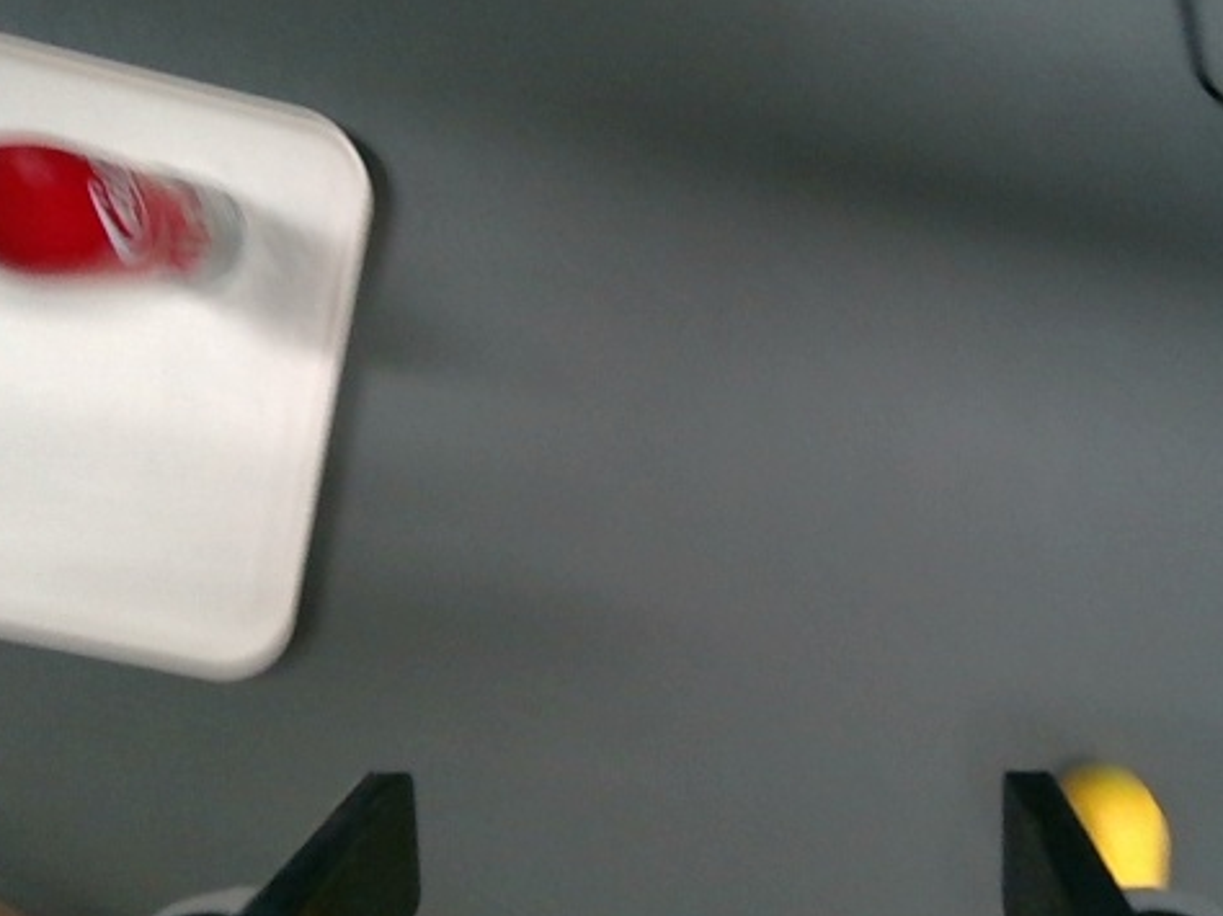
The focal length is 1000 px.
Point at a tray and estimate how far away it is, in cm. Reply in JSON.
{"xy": [132, 478], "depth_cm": 46.8}
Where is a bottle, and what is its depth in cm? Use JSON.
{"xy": [65, 215], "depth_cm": 34.0}
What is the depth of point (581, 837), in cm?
50.7
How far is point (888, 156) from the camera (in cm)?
48.4
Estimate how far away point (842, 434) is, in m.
0.497
